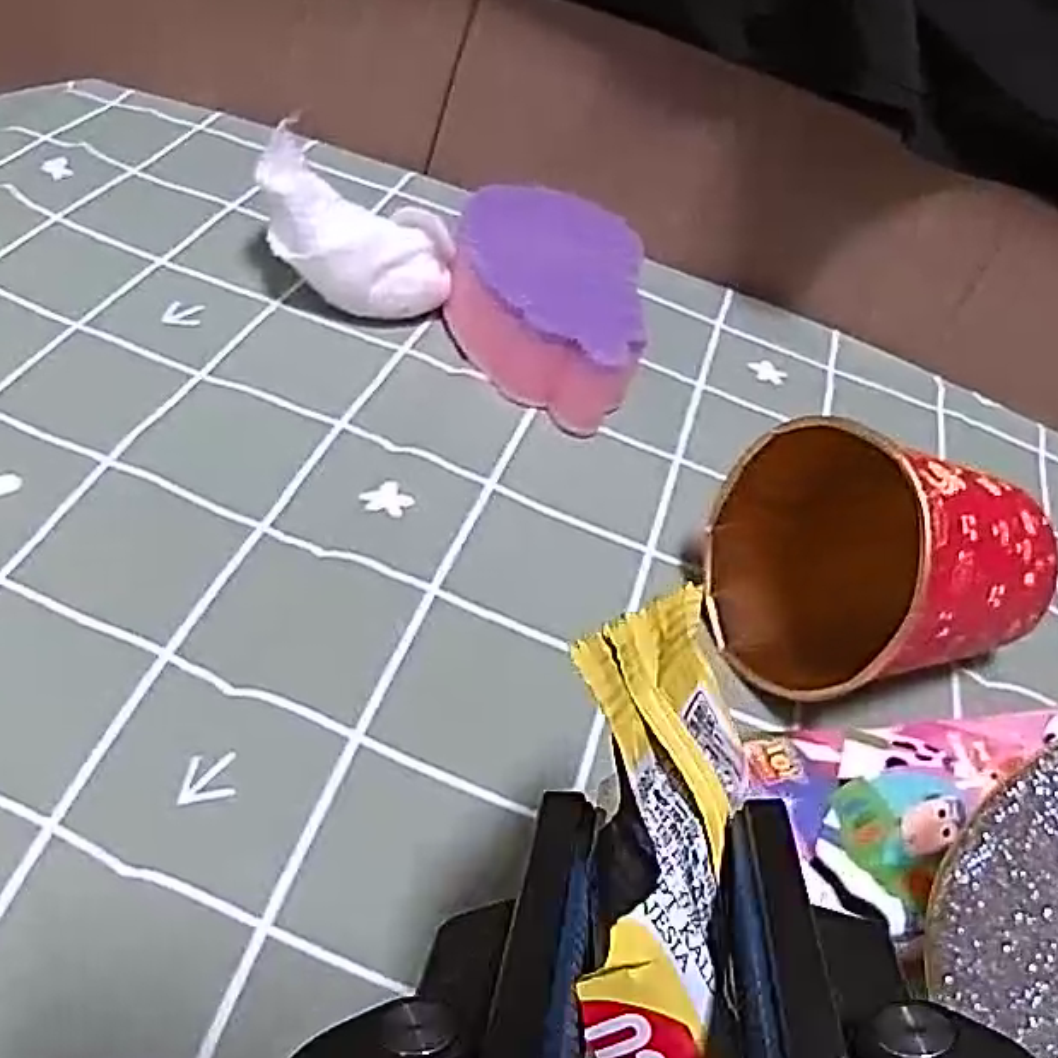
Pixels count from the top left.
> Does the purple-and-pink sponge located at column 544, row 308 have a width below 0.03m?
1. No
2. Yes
1. No
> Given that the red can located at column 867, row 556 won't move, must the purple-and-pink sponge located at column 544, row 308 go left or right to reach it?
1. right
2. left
1. right
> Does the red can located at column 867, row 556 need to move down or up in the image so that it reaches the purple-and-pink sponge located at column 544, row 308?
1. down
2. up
2. up
